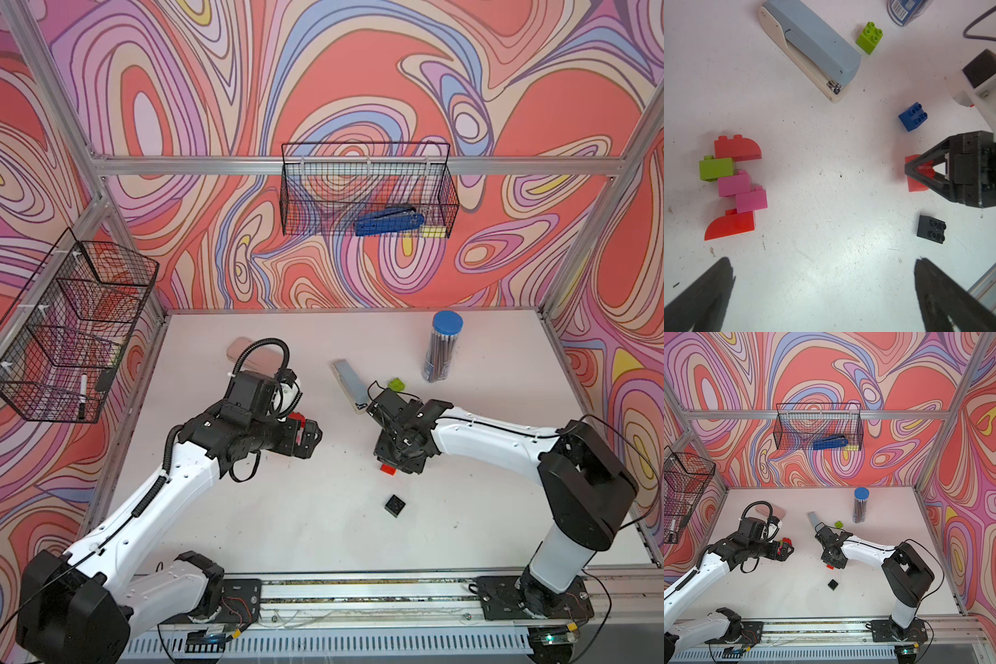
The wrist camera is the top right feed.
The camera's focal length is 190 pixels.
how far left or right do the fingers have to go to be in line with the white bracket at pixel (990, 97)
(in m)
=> Right by 0.183 m
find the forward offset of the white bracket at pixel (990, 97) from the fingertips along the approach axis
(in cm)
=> 14.6 cm
